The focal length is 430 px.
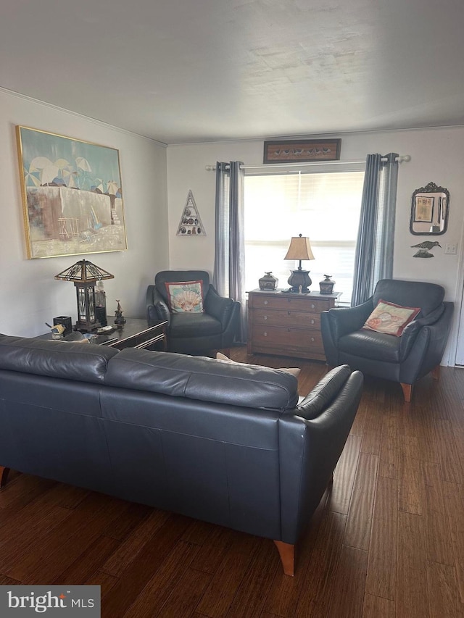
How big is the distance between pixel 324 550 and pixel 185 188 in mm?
4341

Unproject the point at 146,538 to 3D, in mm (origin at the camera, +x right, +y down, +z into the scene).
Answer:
(-384, 1035, 1949)

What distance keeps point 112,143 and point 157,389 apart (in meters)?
3.33

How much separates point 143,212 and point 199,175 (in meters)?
0.83

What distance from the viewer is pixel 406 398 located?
11.6 ft

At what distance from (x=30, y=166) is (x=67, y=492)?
7.96ft

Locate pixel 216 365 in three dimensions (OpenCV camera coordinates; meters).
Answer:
(-0.06, 0.23, 1.73)

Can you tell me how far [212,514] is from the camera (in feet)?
6.02

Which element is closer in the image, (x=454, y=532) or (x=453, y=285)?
(x=454, y=532)

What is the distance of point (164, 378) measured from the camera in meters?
1.74

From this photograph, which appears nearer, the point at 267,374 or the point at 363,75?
the point at 267,374

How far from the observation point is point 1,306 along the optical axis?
3229 mm

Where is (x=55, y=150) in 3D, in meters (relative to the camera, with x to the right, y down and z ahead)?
(-1.45, -1.31, 3.56)

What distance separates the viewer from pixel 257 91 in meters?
3.07

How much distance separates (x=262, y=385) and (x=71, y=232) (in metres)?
2.84

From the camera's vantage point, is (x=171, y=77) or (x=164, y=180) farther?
(x=164, y=180)

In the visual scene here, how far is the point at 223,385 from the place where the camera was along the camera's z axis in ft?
5.41

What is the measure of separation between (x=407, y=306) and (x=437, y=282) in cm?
51

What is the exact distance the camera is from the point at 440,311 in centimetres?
385

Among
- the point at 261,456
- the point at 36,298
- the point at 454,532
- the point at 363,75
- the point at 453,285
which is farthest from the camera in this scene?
the point at 453,285

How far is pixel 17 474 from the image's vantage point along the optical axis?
244cm

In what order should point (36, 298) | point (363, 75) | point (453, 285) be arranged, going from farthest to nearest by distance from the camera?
1. point (453, 285)
2. point (36, 298)
3. point (363, 75)

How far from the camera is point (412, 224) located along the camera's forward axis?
4.40 meters
